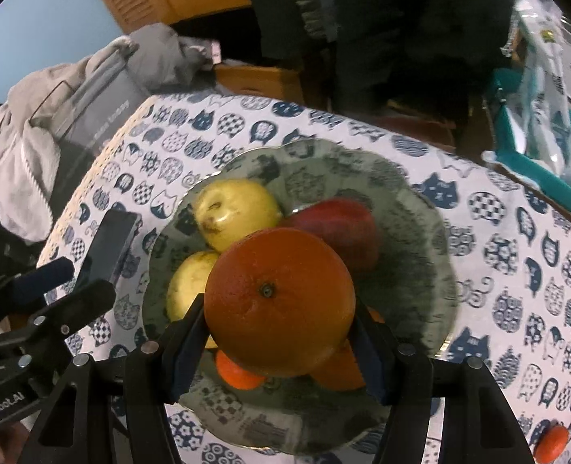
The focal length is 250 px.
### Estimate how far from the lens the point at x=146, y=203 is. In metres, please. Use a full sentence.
From the lens, the point at x=146, y=203 is about 0.293 m away.

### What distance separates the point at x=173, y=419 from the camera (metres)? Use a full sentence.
The camera is separated from the point at x=173, y=419 by 0.166 m.

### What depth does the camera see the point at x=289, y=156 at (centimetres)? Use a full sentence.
The point at x=289, y=156 appears at a camera distance of 25.5 cm.

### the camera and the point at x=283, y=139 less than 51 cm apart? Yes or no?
yes

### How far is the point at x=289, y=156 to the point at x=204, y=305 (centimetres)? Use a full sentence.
distance from the point at x=289, y=156 to the point at x=204, y=305 is roughly 19.6 cm

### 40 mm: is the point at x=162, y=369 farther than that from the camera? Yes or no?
yes

